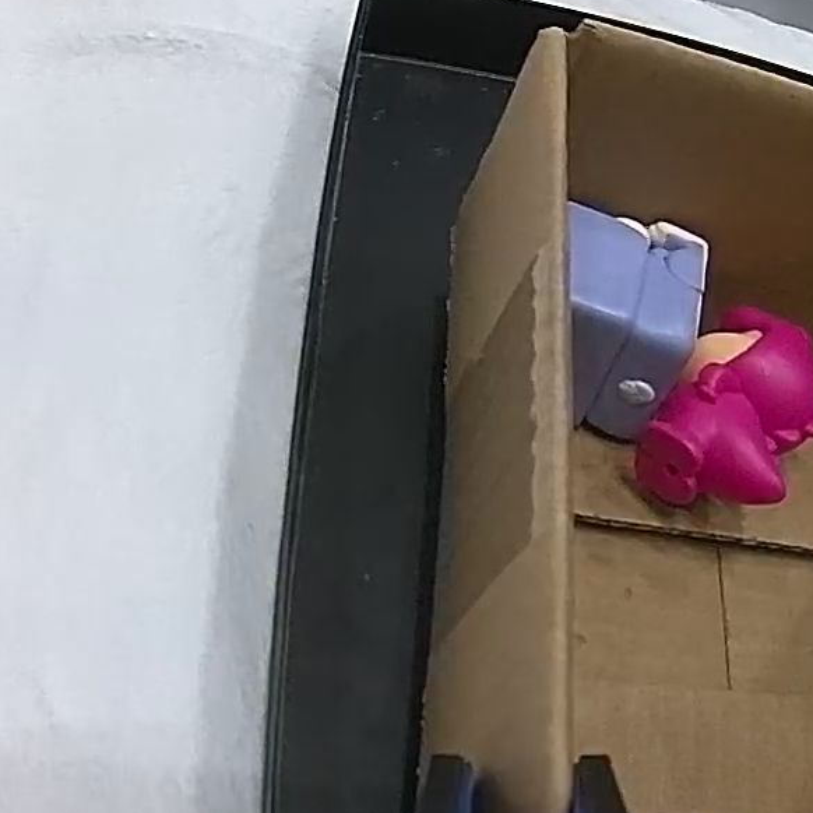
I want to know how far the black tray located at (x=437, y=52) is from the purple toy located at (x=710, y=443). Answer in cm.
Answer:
About 18.3cm apart.
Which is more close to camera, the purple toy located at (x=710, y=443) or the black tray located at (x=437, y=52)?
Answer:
The purple toy is closer.
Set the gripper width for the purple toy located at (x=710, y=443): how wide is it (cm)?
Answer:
It measures about 3.2cm.
